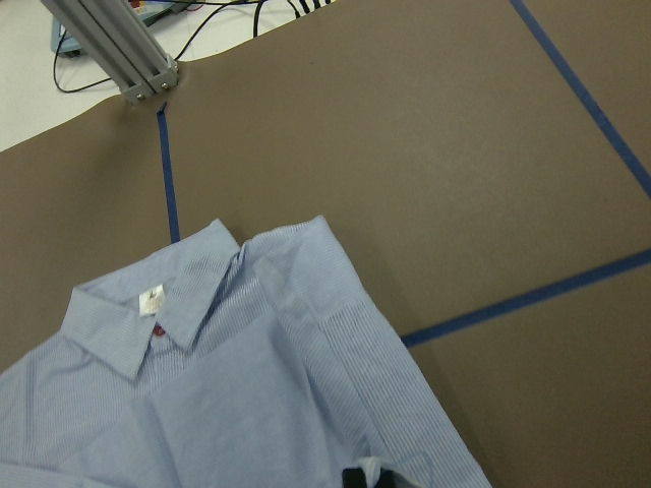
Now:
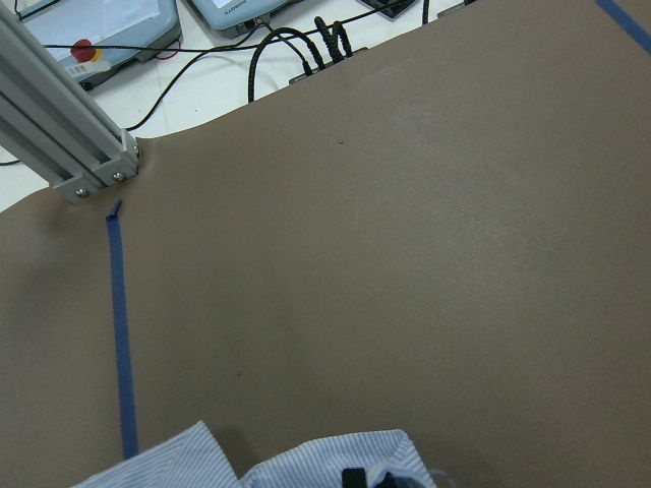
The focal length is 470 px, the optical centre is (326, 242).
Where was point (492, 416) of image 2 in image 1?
[383, 210]
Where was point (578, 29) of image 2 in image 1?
out of view
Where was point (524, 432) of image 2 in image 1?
[398, 216]
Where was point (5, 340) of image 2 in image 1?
[93, 188]
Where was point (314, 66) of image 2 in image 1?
[303, 14]
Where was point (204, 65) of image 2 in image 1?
[223, 16]
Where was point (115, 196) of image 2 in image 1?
[162, 100]
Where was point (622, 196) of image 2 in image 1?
[477, 91]
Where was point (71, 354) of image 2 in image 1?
[137, 193]
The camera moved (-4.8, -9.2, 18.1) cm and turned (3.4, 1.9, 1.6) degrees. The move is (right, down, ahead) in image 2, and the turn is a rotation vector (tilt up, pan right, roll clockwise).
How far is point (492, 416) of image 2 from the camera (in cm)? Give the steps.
In image 1: (383, 210)
Lens distortion: small
Without the rotation = (383, 210) rotated by (-3.4, -1.9, -1.6) degrees = (367, 237)
Shift in y = 237 - 416 = -179 px
Pixels from centre = 237 - 242 = -5 px
Depth = (focal length * move down - pixels from centre * move ahead) / shift = (470 * (-9.2) - (-5) * 18.1) / (-179) = (-4324 - (-90.5)) / (-179) = -4233.5 / (-179) = 23.7 cm
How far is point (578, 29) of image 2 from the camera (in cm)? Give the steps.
In image 1: out of view, so can't triangulate
Estimated depth: about 33.6 cm
